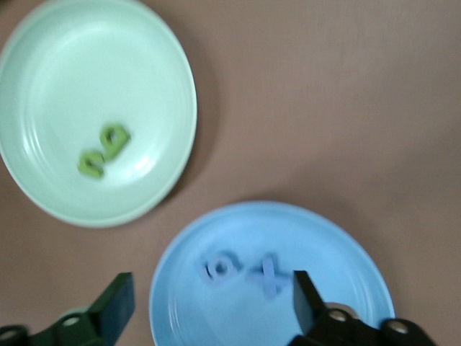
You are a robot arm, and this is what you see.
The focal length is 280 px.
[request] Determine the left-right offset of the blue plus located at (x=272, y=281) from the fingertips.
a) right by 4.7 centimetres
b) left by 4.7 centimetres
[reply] a
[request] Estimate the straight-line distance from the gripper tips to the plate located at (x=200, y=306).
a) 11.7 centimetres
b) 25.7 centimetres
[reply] a
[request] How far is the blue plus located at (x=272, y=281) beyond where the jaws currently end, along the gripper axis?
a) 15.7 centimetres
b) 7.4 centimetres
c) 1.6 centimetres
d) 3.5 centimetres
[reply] b
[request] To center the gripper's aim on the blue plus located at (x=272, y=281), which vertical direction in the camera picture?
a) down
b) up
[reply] a
